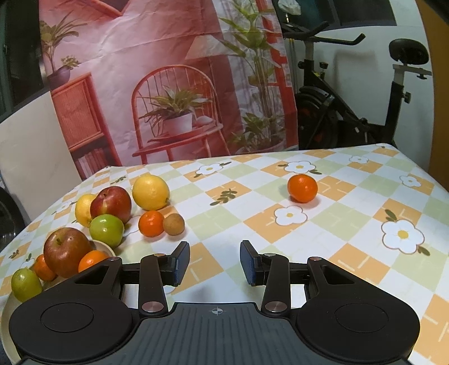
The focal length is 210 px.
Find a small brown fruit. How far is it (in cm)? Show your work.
Pixel: (174, 224)
Endpoints: (163, 228), (184, 220)
Span in the image = sqrt((184 - 163)^2 + (228 - 220)^2) = 22 px
True span ≈ 2.7 cm
Distance = focal length * true span / span in the image = 210 * 2.7 / 22 = 25.8 cm
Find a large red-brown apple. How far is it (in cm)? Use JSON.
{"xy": [67, 251], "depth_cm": 18.5}
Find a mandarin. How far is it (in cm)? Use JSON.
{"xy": [151, 223], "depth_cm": 25.6}
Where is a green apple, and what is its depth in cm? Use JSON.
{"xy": [107, 230], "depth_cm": 23.9}
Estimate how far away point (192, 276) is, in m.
0.194
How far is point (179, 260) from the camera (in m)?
0.110
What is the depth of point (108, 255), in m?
0.210
